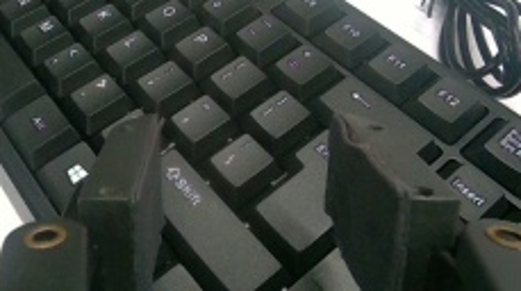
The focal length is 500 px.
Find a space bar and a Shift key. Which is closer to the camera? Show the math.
Space bar: pixel (3, 78), depth ≈ 16.5 cm
Shift key: pixel (230, 262), depth ≈ 12.2 cm
Compare the depths: 12.2 < 16.5
Closer: Shift key
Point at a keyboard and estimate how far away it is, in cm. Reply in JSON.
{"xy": [103, 10], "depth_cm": 17.9}
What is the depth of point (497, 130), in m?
0.139
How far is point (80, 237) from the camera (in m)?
0.070
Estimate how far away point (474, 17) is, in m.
0.184
